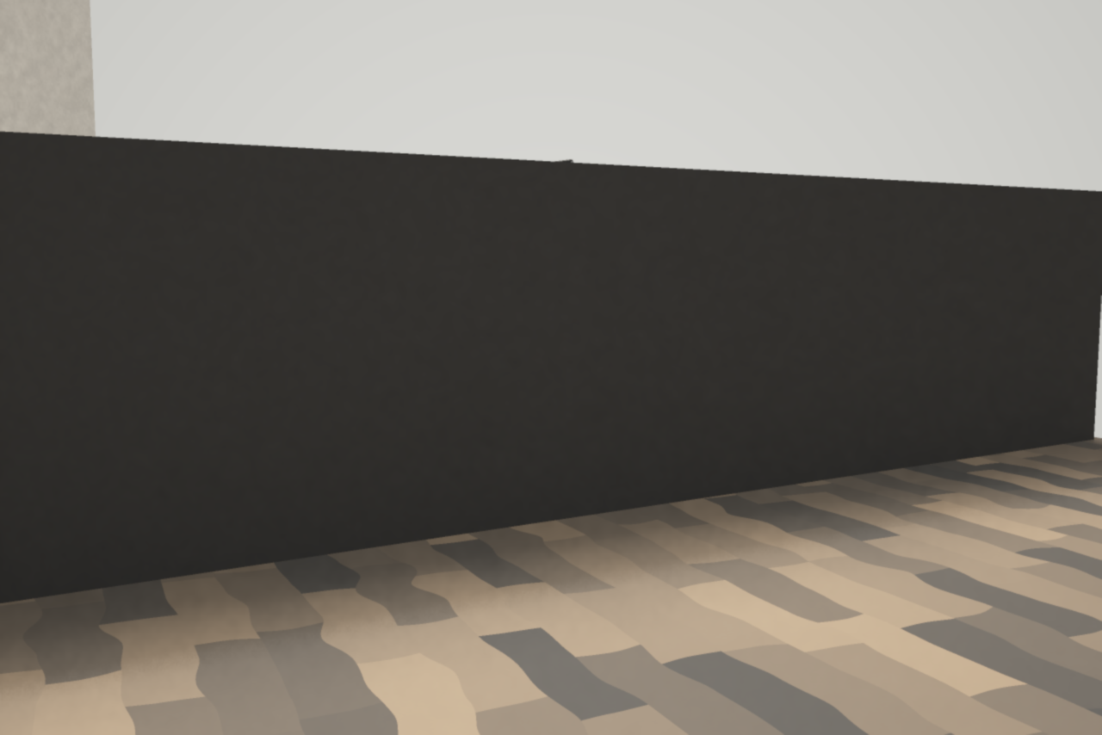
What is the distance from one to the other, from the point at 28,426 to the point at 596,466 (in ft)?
0.587

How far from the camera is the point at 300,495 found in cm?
31.9

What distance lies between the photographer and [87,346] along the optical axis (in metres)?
0.285

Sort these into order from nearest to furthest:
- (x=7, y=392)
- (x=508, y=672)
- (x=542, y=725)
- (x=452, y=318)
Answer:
1. (x=542, y=725)
2. (x=508, y=672)
3. (x=7, y=392)
4. (x=452, y=318)

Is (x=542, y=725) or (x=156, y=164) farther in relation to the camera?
(x=156, y=164)

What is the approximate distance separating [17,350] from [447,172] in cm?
13.2

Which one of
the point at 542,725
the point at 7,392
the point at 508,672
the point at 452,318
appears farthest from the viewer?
the point at 452,318

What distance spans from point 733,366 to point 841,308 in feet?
0.194

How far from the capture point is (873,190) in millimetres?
434

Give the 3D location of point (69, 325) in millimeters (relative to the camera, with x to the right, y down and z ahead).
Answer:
(-125, -11, 282)

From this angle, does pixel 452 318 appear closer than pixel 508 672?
No

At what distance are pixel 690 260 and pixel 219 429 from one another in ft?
0.573

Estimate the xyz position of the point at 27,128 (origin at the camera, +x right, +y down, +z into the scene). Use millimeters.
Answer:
(-2518, -1148, 5213)

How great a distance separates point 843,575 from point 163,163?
218 mm

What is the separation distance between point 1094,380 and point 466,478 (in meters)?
0.343

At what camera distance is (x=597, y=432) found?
1.226 ft

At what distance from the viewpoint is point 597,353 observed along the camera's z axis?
0.371 metres

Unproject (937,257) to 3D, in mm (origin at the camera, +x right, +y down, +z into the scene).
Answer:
(163, -46, 458)

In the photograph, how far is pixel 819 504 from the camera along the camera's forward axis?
1.283ft

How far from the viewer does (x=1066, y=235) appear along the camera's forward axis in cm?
50.4

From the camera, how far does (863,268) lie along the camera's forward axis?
17.14 inches

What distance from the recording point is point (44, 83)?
5315mm
